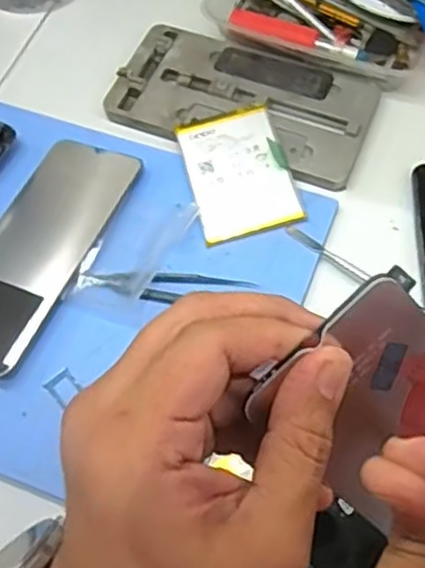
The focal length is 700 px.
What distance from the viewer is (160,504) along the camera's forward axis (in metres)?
0.210

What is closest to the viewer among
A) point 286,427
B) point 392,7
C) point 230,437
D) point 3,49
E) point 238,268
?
point 286,427

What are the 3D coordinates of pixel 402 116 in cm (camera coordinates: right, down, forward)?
(13.5, -11.8, 48.1)

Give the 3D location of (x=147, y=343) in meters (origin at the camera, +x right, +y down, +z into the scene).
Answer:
(-0.021, 0.019, 0.235)

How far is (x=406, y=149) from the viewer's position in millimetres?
469

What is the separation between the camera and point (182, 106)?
47.7 centimetres

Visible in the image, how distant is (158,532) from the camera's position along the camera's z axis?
0.689 ft

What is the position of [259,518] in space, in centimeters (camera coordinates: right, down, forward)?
(1.5, 7.2, 22.6)

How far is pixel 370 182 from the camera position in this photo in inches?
18.02

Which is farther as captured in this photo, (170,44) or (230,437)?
(170,44)

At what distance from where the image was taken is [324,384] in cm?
23.8

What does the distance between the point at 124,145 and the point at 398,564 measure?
1.101 ft

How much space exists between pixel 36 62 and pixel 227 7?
6.05 inches

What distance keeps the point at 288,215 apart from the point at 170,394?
236 mm

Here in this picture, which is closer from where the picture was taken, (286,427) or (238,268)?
(286,427)

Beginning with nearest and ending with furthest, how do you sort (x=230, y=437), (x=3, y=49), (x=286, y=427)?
(x=286, y=427), (x=230, y=437), (x=3, y=49)

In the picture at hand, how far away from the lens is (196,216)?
43.7 cm

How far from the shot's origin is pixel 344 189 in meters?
0.454

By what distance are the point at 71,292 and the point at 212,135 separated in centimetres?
13.8

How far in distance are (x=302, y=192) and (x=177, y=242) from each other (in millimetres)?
85

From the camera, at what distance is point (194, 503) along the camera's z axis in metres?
0.217

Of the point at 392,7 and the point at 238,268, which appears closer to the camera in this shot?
the point at 238,268

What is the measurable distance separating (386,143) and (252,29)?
0.413 feet
